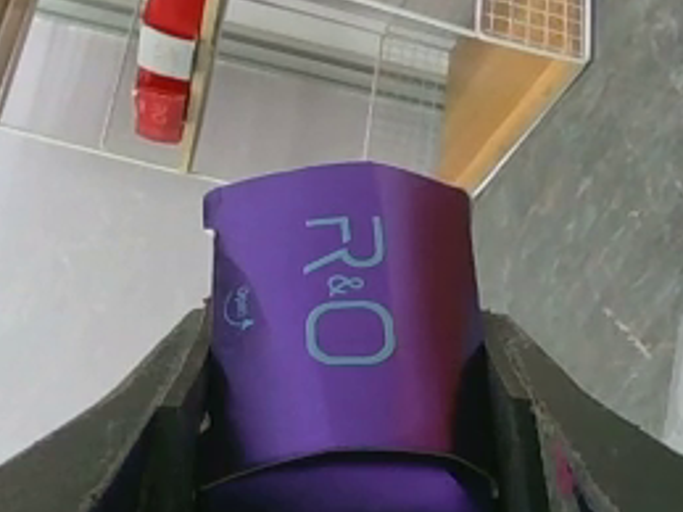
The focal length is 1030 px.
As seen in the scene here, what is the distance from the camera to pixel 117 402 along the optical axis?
0.358 ft

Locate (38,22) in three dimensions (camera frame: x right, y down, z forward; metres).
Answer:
(-0.300, -0.232, 1.017)

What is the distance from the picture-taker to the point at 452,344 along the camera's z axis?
0.417ft

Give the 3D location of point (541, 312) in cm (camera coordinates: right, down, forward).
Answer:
(13.2, 3.7, 68.1)

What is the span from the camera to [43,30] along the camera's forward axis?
1.014 metres

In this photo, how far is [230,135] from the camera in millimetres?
1021

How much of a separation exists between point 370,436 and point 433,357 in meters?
0.014

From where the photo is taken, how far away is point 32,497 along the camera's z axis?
0.278 feet

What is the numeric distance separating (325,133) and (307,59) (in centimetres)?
8.0

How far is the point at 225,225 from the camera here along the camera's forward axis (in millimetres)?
138

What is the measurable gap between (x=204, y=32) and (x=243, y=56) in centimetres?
36.2

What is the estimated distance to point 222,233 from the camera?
13.8cm

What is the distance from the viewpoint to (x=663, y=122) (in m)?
0.559

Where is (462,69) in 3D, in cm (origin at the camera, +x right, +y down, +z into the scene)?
(11.2, -17.2, 94.3)

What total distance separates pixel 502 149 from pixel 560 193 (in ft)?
0.401

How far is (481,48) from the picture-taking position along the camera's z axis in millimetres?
892
